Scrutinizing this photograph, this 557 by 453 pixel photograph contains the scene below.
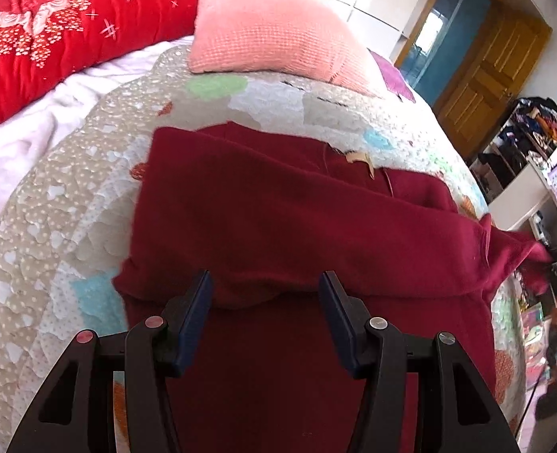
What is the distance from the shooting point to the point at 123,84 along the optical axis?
246 mm

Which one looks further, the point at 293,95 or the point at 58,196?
the point at 293,95

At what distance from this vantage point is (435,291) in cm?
19.4

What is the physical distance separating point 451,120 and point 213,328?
3117 mm

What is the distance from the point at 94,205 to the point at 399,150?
40.6 cm

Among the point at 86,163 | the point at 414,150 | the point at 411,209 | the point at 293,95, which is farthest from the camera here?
the point at 414,150

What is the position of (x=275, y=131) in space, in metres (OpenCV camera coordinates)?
(-0.002, -0.113, 0.278)

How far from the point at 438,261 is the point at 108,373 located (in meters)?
0.265

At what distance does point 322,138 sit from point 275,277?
210mm

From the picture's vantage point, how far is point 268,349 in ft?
0.441

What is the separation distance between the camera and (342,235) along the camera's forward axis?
0.195 meters

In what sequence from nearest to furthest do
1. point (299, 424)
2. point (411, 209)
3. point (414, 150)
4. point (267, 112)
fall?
1. point (299, 424)
2. point (411, 209)
3. point (267, 112)
4. point (414, 150)

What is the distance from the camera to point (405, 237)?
0.688 feet

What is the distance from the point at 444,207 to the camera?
24.3 centimetres

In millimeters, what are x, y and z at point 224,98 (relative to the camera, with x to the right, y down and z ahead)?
(-68, -165, 284)

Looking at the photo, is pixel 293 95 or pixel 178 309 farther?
pixel 293 95

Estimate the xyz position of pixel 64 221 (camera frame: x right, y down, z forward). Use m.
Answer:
(-0.166, -0.002, 0.138)

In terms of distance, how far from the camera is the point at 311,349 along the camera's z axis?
0.142 metres

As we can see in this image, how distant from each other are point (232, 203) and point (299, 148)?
111 millimetres

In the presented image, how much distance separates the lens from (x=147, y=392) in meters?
0.046

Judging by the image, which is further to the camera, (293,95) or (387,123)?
(387,123)

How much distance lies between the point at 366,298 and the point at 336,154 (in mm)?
165

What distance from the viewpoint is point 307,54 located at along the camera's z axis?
0.343 m
